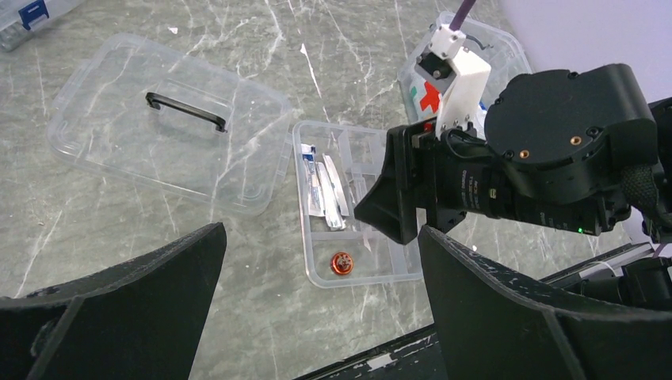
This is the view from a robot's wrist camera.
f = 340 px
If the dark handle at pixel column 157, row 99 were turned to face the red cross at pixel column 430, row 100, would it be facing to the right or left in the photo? right
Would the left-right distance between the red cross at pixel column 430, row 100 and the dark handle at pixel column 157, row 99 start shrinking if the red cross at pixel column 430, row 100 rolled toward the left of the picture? yes
